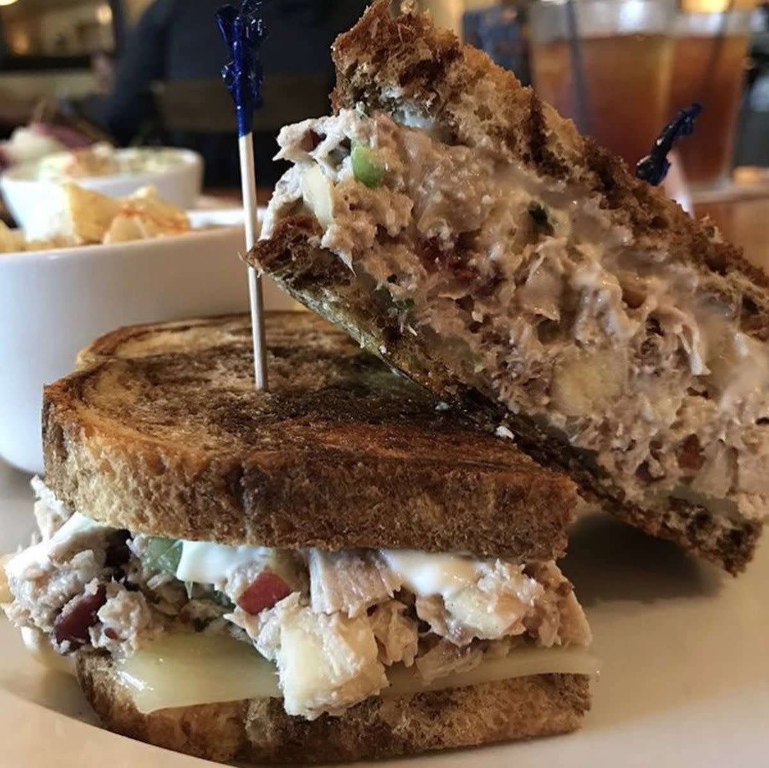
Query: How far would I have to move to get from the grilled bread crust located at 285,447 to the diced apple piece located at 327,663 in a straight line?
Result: ~4.7 cm
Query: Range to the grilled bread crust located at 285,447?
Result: ~29.9 cm
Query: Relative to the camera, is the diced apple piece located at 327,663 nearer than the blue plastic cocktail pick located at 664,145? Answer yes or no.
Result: Yes
